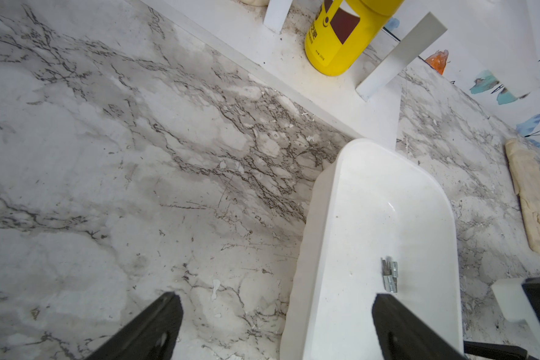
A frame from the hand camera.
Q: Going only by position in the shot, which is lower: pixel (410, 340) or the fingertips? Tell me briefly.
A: In the shot, pixel (410, 340) appears lower than the fingertips.
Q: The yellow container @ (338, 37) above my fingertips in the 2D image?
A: Yes.
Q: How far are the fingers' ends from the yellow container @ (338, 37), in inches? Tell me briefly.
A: The yellow container @ (338, 37) lies roughly 10.4 inches from the fingertips.
